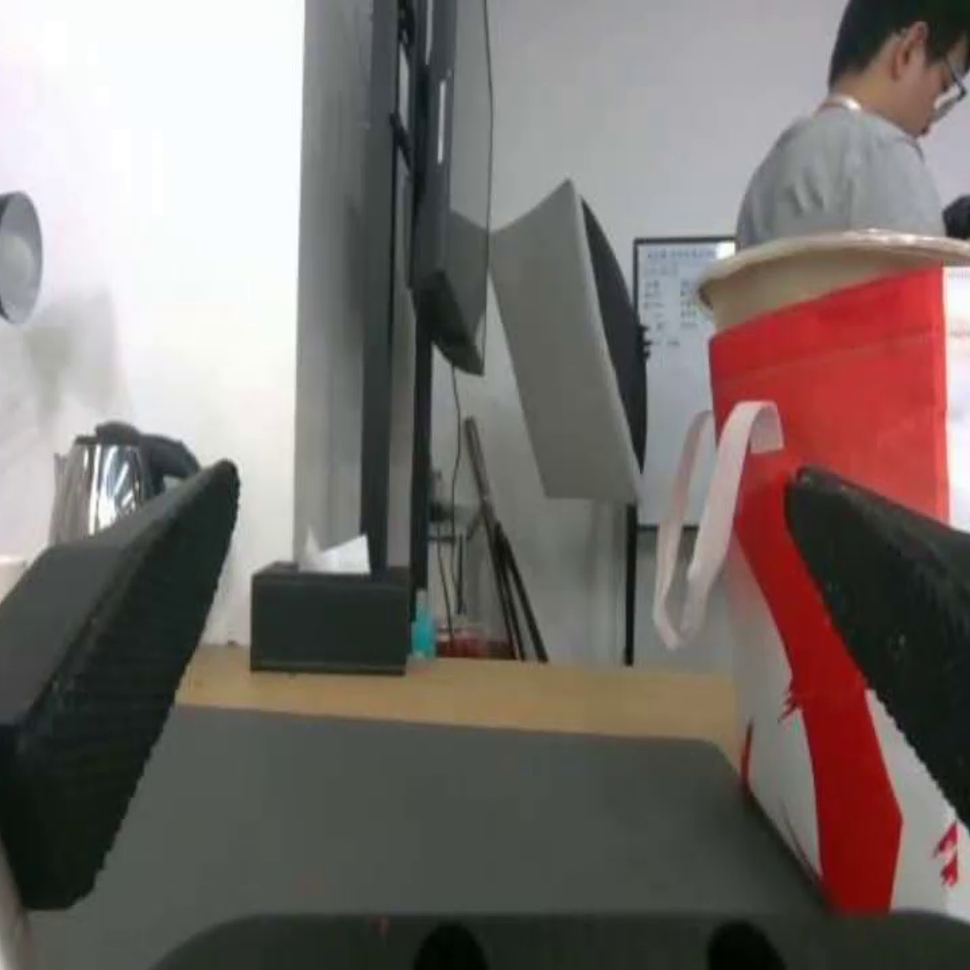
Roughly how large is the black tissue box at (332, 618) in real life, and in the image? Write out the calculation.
Actual size ≈ 20.2 cm
Edges: (253, 616), (410, 621)
Size in pixels = sqrt((410 - 253)^2 + (621 - 616)^2) = 157 px
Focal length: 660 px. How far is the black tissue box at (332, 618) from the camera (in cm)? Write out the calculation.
Depth = focal length * actual size / size in pixels = 660 * 20.2 / 157 = 84.9 cm
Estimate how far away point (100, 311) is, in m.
0.98
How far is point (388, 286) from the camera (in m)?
1.08
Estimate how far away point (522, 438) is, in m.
3.24
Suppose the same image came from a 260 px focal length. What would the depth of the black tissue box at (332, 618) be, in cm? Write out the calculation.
Depth = focal length * actual size / size in pixels = 260 * 20.2 / 157 = 33.5 cm
